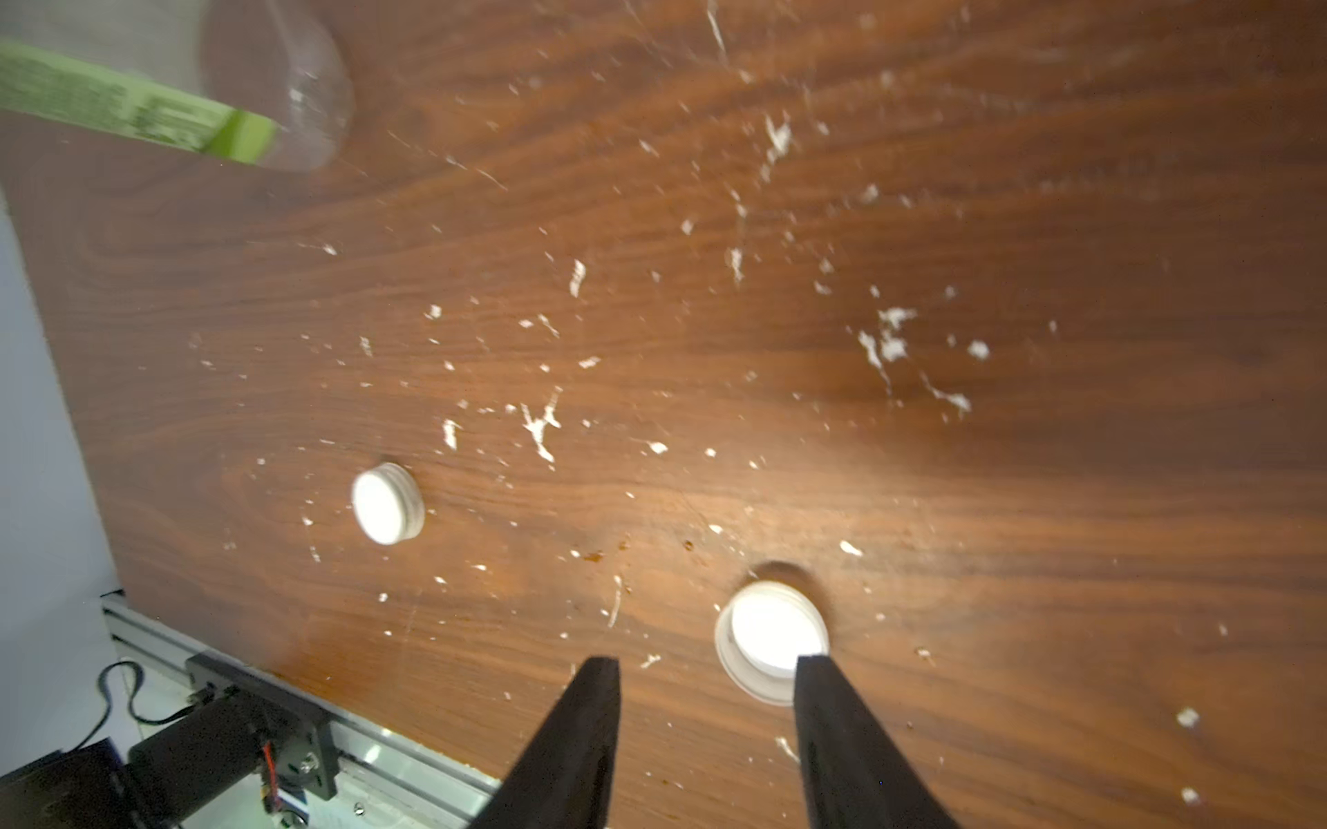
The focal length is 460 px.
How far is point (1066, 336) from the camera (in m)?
0.13
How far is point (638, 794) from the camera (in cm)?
22.6
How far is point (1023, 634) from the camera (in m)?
0.15
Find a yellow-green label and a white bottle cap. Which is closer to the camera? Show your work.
Yellow-green label: pixel (149, 113), depth ≈ 17.8 cm
White bottle cap: pixel (384, 493), depth ≈ 24.6 cm
Depths: 17.8 < 24.6
Closer to the camera: yellow-green label
